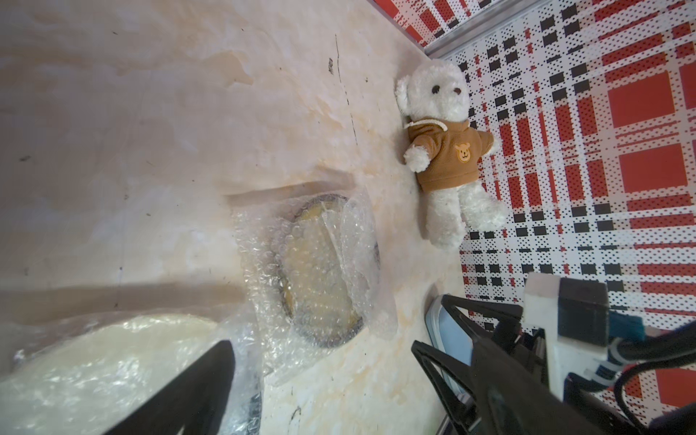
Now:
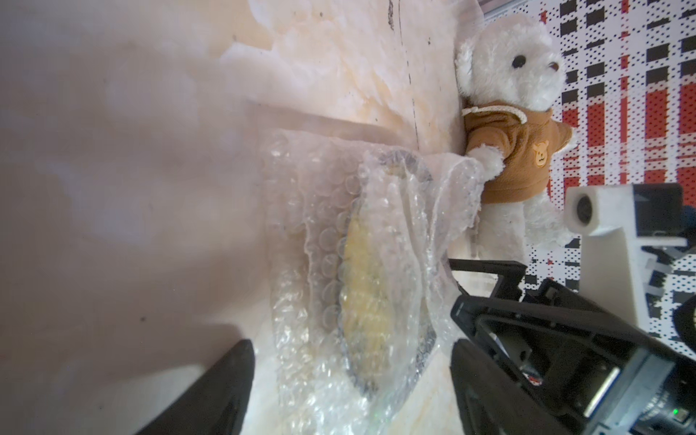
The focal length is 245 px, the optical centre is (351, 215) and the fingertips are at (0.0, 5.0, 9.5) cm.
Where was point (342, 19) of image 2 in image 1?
[293, 70]
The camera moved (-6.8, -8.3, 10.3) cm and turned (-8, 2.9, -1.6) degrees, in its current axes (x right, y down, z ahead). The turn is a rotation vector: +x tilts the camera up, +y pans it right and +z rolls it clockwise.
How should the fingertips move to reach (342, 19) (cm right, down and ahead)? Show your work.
Same point in image 1: (293, 70)
Lens distortion: small
Corrected for the turn = (293, 70) rotated by (8, -2.9, 1.6) degrees = (278, 15)
Disparity in x = 278 − 342 = -64 px
Pixels from centre = 278 − 351 = -73 px
Depth = (focal length × move right − pixels from centre × move ahead) / disparity = (245 × (-6.8) − (-73) × 10.3) / (-64) = (-1666 − (-751.9)) / (-64) = -914.1 / (-64) = 14.3 cm
Right of the camera ≈ -0.5 cm
Down from the camera ≈ -10.7 cm
Offset = (right, down, depth) − fingertips = (-0.5, -10.7, 14.3) − (0.0, 5.0, 9.5) = (-0.5, -15.7, 4.8) cm
If I closed now, would that point be between the fingertips? no
